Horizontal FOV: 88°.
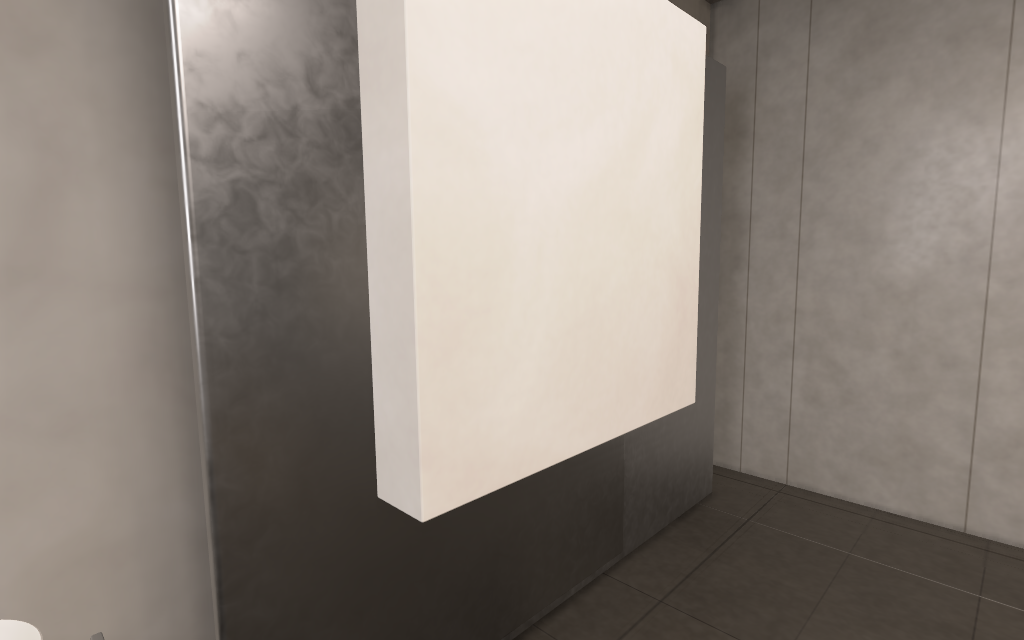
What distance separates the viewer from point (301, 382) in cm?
138.9

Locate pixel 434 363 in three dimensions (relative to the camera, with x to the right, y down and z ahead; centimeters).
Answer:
(-9.0, 5.1, 61.6)

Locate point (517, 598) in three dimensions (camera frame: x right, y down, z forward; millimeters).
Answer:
(22, 1089, 2072)

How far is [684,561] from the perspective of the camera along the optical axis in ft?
8.634

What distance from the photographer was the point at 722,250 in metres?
3.653

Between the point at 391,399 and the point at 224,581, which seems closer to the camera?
the point at 391,399

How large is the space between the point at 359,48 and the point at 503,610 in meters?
2.001

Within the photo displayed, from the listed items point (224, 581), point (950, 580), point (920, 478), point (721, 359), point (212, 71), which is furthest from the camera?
point (721, 359)

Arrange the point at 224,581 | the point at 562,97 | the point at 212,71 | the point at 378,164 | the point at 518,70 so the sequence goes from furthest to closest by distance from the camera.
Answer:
the point at 224,581 > the point at 212,71 > the point at 562,97 > the point at 518,70 > the point at 378,164

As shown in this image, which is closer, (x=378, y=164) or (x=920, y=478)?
(x=378, y=164)

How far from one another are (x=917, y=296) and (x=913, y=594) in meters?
1.530

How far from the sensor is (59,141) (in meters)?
1.270

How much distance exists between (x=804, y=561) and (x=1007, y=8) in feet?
9.418

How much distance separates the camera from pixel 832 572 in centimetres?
252.7

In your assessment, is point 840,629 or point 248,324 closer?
point 248,324

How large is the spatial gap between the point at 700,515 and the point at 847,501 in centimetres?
96.8

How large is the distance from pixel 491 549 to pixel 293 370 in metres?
1.039

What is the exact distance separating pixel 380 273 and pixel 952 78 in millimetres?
3427

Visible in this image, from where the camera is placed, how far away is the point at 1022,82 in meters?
2.559

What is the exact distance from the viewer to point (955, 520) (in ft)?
9.493

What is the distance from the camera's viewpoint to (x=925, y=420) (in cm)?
294.6

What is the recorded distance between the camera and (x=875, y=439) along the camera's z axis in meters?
3.121

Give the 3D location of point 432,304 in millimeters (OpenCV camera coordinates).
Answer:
(-91, -18, 607)
